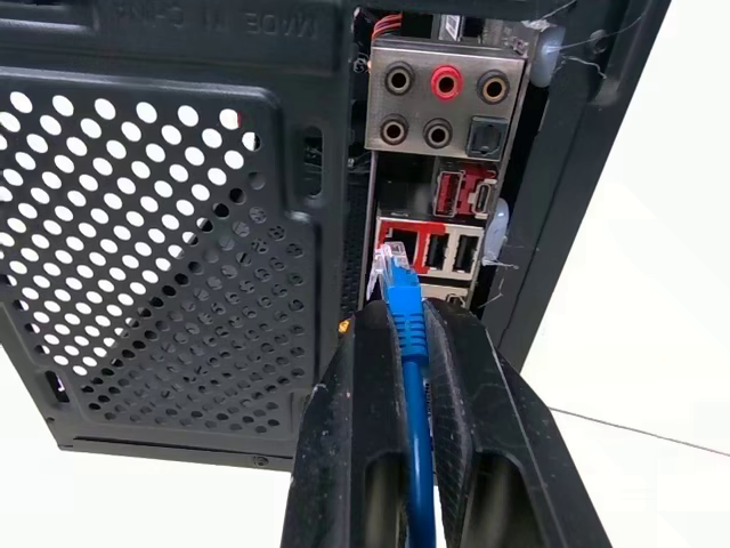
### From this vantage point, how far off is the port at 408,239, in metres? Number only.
0.136

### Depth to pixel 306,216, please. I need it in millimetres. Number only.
129

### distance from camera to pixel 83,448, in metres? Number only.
0.194

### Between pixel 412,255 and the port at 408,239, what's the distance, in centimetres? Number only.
0.5

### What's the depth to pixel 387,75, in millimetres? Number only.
108

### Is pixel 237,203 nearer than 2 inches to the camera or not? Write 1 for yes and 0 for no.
0

